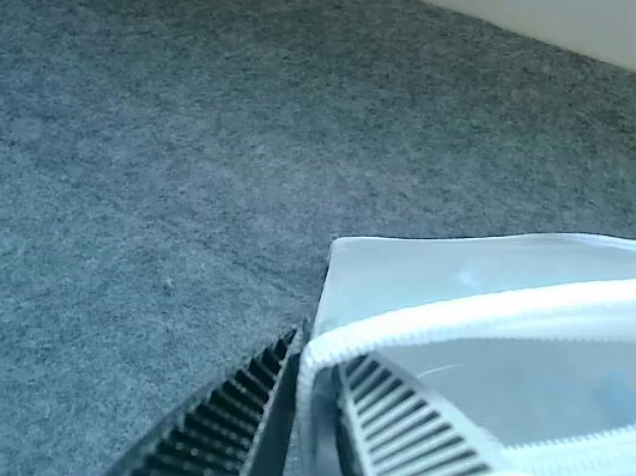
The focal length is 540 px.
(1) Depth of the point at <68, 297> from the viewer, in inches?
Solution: Around 11.4 inches.
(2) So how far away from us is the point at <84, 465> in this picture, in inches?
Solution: Around 9.5 inches.
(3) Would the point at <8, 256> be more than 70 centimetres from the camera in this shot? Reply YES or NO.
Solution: NO.
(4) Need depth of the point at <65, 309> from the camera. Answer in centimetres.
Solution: Around 28.6 centimetres.
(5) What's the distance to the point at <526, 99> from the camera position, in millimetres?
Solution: Around 413 millimetres.
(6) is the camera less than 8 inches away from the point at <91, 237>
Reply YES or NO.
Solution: NO.
